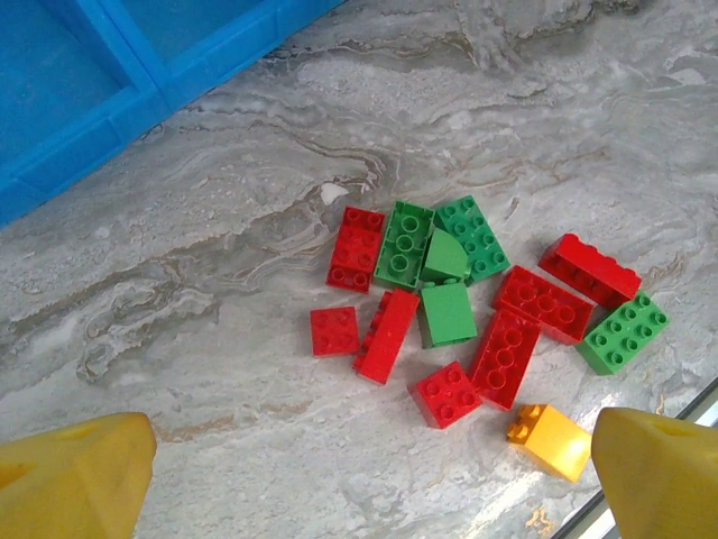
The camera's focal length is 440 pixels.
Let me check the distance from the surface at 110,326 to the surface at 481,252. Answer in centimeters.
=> It comes to 27.7 centimeters.
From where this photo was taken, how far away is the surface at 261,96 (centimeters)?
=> Maybe 38.2 centimeters.
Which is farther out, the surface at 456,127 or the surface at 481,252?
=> The surface at 456,127 is more distant.
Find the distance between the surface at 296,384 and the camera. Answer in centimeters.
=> Looks like 31.1 centimeters.
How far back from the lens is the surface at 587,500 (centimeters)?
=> Close to 29.9 centimeters.
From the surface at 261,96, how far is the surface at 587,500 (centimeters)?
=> About 40.2 centimeters, straight-line.
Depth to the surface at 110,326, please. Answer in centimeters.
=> 31.5 centimeters, roughly.
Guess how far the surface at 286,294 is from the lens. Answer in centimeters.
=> 33.0 centimeters or so.
